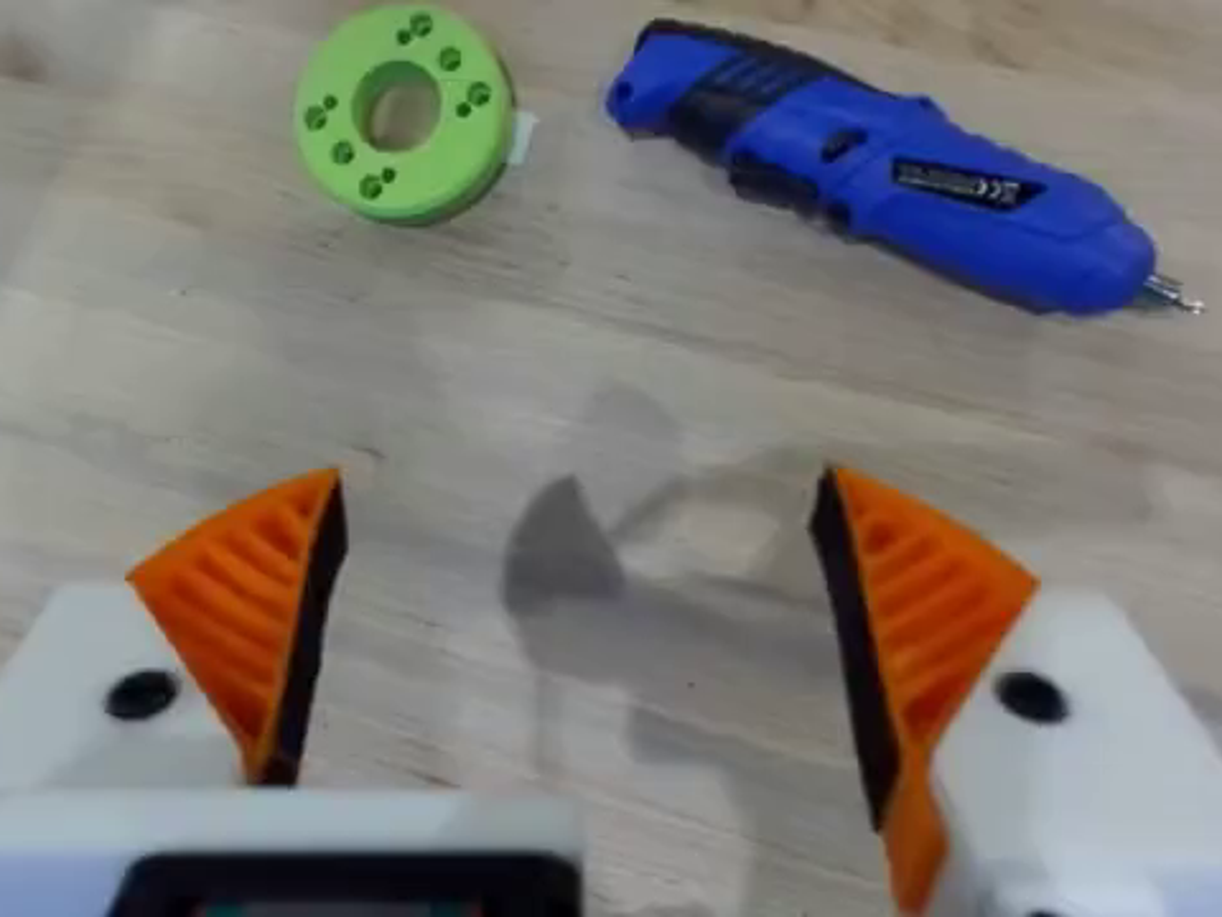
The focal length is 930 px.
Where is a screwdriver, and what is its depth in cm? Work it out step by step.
Pixel: (884, 164)
Opposite edges: (626, 60), (1179, 289)
Apparent size = √((1179 - 626)² + (289 - 60)²) = 599 px
Real size ≈ 22.5 cm
Depth = focal length · real size / apparent size = 930 · 22.5 / 599 = 34.9 cm
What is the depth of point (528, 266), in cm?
39.0
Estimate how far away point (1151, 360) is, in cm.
35.7
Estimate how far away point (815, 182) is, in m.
0.335
